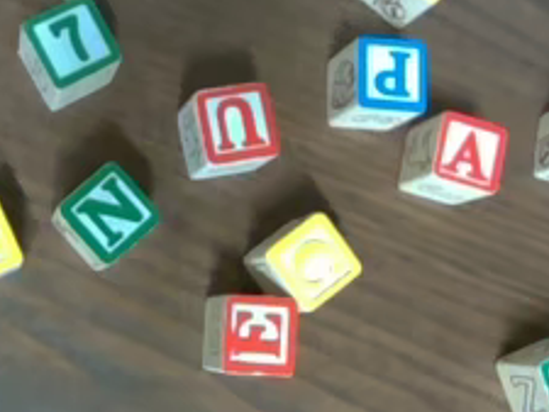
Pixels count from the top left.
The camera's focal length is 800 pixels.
I'd like the distance from the camera to the surface at (132,15).
a: 779 mm
b: 225 mm
c: 515 mm
d: 341 mm
d
I'd like the distance from the camera to the surface at (98,186).
a: 147 mm
b: 294 mm
c: 590 mm
b
I'd like the distance from the camera to the surface at (274,262).
a: 205 mm
b: 133 mm
c: 87 mm
d: 314 mm
d
I'd like the distance from the camera to the surface at (359,218).
a: 754 mm
b: 362 mm
b
I'd like the distance from the camera to the surface at (391,366).
a: 234 mm
b: 357 mm
b
